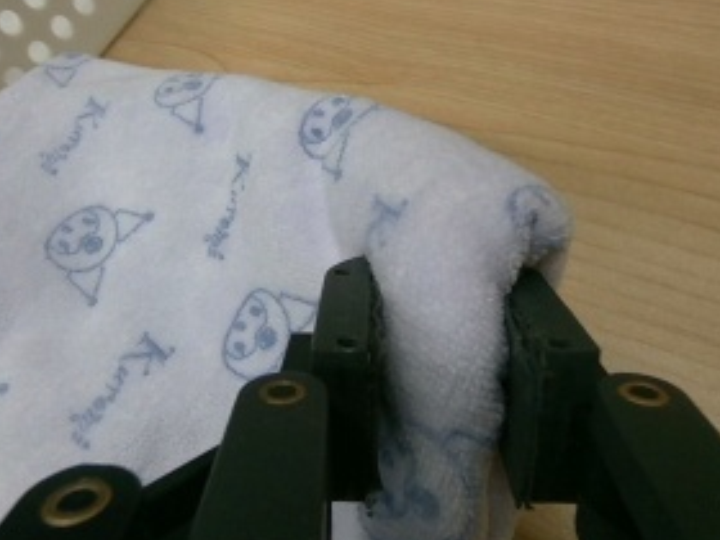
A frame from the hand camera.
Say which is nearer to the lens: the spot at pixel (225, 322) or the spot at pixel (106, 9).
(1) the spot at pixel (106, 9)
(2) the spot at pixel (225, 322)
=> 2
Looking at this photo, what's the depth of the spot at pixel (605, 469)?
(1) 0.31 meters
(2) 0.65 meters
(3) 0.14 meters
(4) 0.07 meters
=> 4
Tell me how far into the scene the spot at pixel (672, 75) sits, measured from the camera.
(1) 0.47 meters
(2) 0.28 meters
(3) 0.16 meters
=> 3
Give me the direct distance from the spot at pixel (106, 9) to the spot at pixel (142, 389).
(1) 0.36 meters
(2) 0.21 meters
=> 2
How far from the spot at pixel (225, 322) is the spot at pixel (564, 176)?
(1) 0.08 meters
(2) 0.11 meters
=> 2
